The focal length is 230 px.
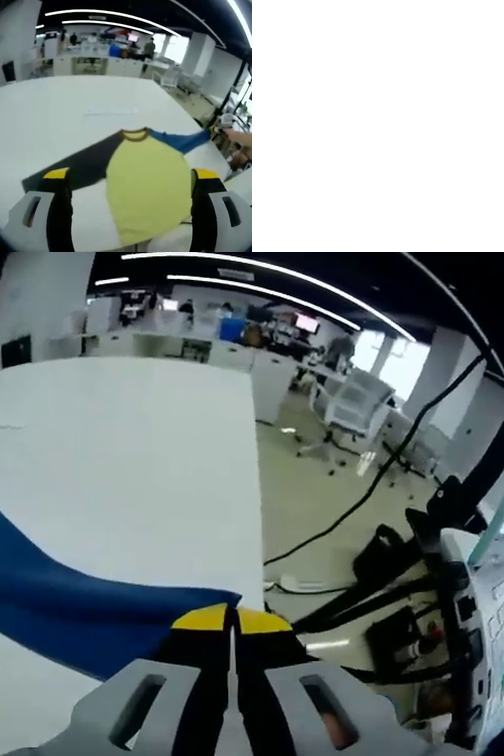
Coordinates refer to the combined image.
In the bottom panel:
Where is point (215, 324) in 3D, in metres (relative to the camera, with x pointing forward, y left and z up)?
(1.648, 0.298, 1.696)

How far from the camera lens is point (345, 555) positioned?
4.475ft

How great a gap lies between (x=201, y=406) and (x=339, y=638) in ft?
3.909

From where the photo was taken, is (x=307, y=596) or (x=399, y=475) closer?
(x=307, y=596)

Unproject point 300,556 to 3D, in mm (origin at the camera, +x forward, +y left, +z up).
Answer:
(1256, -281, -294)

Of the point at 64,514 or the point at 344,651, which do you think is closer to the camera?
the point at 64,514

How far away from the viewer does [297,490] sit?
1645 millimetres

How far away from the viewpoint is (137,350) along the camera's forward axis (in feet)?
5.589

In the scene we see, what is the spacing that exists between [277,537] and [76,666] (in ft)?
4.037

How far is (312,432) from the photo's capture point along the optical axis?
2.538 meters

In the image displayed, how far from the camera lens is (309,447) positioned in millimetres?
1963

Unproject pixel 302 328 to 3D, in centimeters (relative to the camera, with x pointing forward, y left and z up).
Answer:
(356.9, -110.1, 354.6)

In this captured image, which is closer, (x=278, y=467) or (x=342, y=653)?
(x=342, y=653)

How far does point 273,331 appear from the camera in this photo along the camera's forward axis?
4.542 meters

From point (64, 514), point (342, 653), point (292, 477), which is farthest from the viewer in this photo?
point (292, 477)

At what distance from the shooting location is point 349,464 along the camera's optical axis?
2252mm

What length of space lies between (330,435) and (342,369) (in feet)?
4.971

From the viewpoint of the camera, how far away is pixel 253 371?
6.033ft

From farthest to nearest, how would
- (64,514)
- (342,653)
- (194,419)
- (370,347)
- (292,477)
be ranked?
(370,347) > (292,477) > (342,653) > (194,419) > (64,514)

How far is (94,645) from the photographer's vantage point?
117 mm

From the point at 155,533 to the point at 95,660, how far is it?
0.135 metres

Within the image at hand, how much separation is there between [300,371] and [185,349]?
240.8cm

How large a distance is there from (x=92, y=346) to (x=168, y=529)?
11.468 ft
